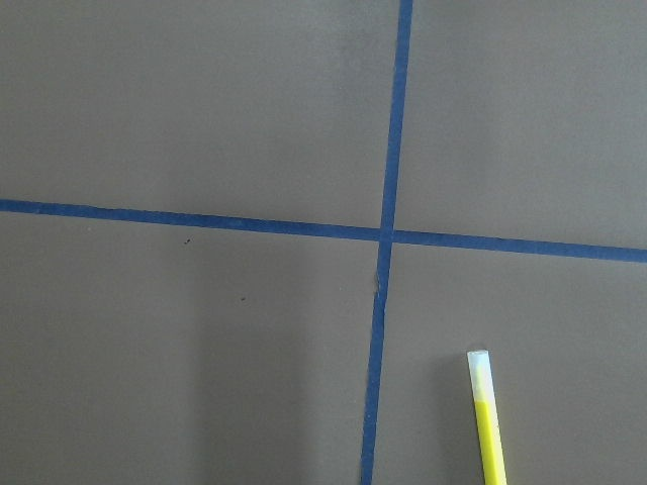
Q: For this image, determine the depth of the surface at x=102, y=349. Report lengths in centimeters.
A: 38.2
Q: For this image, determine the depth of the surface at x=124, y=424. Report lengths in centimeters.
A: 38.0
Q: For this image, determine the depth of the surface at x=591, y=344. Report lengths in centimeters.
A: 35.8
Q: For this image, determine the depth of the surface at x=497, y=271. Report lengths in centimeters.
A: 36.3
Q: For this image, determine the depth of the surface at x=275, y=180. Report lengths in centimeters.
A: 37.4
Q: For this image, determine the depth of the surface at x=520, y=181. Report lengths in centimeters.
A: 36.2
